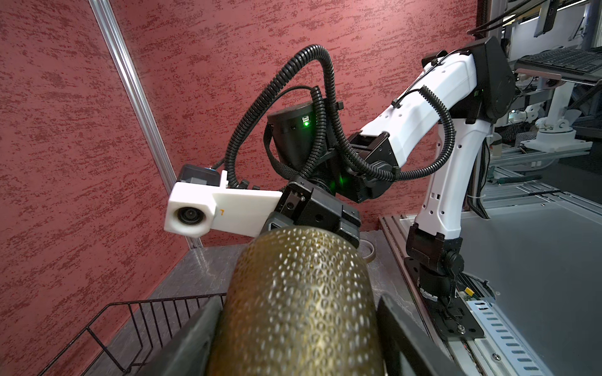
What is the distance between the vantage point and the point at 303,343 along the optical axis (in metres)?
0.065

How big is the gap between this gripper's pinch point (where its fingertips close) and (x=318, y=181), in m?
0.141

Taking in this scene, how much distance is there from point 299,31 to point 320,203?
604mm

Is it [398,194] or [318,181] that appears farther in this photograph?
[398,194]

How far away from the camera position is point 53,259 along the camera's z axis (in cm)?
44.3

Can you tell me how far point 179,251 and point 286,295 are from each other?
2.841ft

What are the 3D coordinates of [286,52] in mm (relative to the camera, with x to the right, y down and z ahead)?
(-35, -364, 613)

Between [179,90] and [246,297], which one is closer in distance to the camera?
[246,297]

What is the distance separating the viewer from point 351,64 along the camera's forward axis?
0.606m

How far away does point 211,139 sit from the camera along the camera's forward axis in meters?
0.725

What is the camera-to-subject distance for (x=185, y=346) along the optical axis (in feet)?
0.218

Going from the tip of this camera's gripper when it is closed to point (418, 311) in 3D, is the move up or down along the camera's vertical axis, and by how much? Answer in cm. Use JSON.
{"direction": "down", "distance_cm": 18.7}

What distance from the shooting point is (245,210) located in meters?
0.174

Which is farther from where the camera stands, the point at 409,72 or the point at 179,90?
the point at 179,90

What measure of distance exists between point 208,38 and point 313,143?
619mm

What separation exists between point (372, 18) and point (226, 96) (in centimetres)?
46.7

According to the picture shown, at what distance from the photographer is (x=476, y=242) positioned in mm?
562

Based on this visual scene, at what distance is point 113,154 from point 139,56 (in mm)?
303

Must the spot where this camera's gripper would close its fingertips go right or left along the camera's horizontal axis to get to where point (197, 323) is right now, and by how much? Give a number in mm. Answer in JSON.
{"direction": "left", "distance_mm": 37}

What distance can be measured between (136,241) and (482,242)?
3.199ft

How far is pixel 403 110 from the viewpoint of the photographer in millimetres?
277

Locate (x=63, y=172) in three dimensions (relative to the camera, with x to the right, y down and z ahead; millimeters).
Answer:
(-534, -30, 476)

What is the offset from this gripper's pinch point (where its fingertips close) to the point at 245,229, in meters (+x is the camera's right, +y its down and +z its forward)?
(-0.046, -0.016, 0.088)

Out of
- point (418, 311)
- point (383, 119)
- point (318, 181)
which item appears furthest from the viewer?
point (418, 311)

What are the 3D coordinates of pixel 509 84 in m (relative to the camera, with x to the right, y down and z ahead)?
(0.320, -0.145, 0.319)

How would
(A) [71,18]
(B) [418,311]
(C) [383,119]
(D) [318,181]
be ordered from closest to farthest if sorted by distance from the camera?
(D) [318,181]
(C) [383,119]
(B) [418,311]
(A) [71,18]

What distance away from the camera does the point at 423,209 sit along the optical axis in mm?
398
